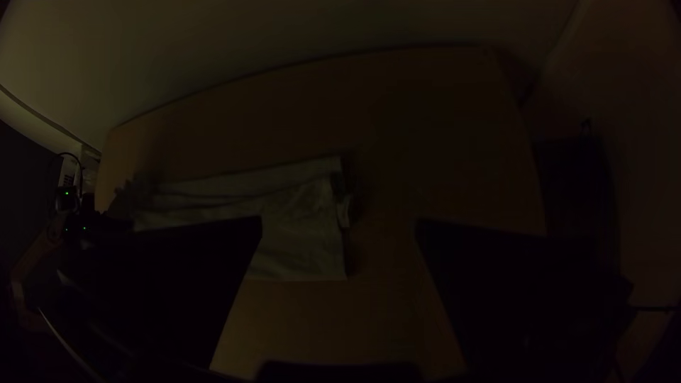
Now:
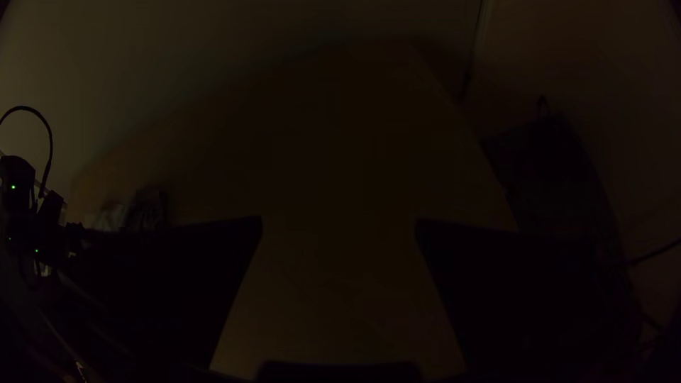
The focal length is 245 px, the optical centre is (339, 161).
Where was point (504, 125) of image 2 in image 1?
[547, 135]
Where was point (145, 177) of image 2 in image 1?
[203, 148]
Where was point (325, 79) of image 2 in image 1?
[416, 80]
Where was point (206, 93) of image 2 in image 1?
[276, 63]
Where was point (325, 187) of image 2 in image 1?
[410, 200]
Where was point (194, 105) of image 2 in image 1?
[264, 76]
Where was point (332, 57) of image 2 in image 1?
[422, 56]
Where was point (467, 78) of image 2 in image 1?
[529, 90]
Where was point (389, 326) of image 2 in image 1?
[437, 327]
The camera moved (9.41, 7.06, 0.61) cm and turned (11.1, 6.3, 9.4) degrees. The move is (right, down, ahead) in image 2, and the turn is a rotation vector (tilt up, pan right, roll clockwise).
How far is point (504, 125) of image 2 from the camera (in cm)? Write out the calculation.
In image 1: (547, 135)
Lens distortion: too large to triangulate
Depth ≈ 100.9 cm
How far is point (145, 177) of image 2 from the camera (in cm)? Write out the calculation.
In image 1: (203, 148)
Lens distortion: too large to triangulate
Depth ≈ 39.4 cm
